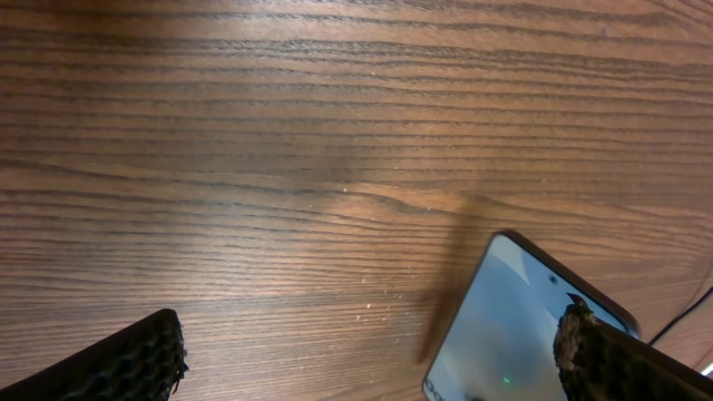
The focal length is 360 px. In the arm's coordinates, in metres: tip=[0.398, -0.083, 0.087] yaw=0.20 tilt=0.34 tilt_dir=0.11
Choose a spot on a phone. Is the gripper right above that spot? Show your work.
Phone: pixel (494, 362)
Where the gripper would land: (289, 184)
Error right in the image ≈ 0.103 m
Error up in the image ≈ -0.108 m
Image right, in the arm's axes = (cos(yaw), sin(yaw)) = (cos(0.20), sin(0.20)) = (0.980, 0.199)
Image up, in the arm's axes = (-sin(yaw), cos(yaw)) = (-0.199, 0.980)
Move = error right × image right + error up × image up = 0.103 × (0.980, 0.199) + (-0.108) × (-0.199, 0.980) = (0.122, -0.085) m
Goal = tip + move = (0.398, -0.083) + (0.122, -0.085) = (0.520, -0.168) m
Distance to move = √(0.122² + (-0.085)²) = 0.149 m
Lined up (within 0.02 m)? 0.149 ≥ 0.02, so no
